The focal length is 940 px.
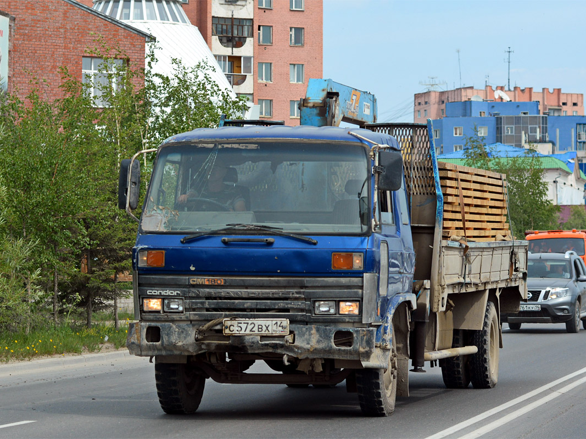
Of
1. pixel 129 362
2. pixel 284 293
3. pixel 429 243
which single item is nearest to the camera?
pixel 284 293

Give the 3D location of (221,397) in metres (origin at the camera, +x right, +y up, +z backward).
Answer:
(-0.84, -2.10, -11.06)

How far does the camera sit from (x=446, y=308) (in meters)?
10.7

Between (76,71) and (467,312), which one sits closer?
(467,312)

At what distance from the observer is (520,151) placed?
232ft

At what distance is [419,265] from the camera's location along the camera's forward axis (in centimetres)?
1019

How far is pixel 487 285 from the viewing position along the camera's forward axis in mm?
12065

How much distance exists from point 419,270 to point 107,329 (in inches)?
384

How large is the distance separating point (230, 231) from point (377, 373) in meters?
1.90

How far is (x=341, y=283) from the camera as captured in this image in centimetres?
808

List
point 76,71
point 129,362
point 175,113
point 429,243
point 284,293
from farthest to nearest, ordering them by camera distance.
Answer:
point 76,71, point 175,113, point 129,362, point 429,243, point 284,293

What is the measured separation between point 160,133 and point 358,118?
37.5 feet

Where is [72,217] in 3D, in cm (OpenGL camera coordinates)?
(-399, 4, -1696)

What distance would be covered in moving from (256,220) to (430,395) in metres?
4.27

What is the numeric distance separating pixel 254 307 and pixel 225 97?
55.7ft

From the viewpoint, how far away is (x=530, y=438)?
26.9 ft

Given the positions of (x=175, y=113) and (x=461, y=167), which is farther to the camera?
(x=175, y=113)

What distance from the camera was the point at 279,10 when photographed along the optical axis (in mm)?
66565

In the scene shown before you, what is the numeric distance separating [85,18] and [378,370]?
37047 millimetres

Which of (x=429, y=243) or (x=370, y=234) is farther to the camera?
(x=429, y=243)

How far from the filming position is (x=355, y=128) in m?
9.50

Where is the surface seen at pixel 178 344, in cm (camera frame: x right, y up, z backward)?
(-101, -110, -828)

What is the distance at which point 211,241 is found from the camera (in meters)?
8.24
